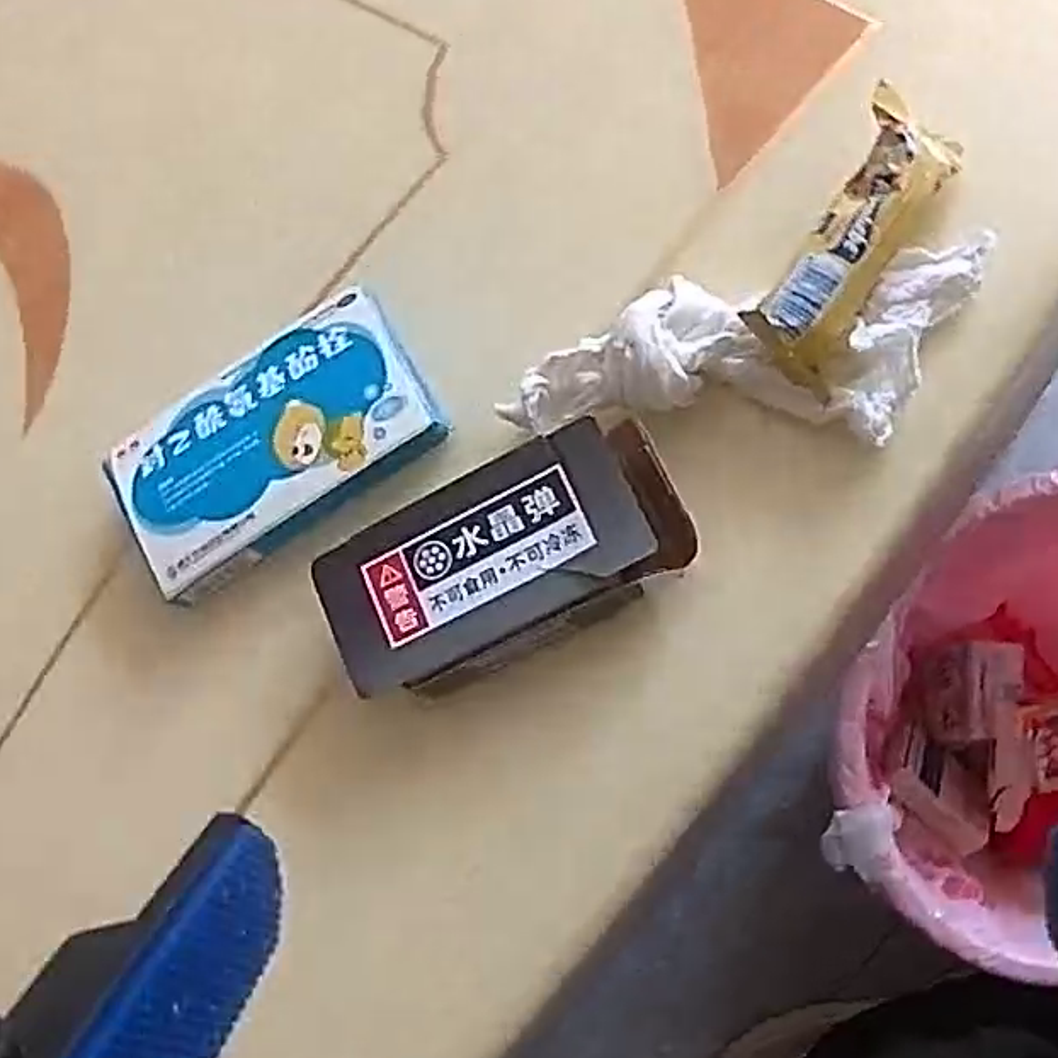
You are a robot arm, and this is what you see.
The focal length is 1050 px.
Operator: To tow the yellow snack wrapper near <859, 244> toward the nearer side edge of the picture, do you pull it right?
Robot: yes
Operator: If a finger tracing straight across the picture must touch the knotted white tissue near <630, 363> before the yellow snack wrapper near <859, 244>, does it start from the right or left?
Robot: left
